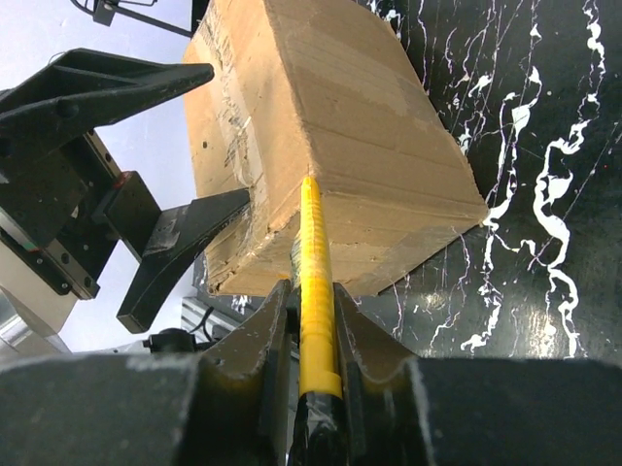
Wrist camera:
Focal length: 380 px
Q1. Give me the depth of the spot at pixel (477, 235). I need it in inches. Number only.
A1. 12.0

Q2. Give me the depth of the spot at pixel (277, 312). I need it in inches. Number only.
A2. 4.2

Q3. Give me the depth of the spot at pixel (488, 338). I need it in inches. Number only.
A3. 11.6

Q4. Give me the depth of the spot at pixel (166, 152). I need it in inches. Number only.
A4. 32.8

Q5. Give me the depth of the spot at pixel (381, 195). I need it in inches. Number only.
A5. 8.8

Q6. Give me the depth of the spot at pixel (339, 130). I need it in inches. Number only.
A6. 9.0

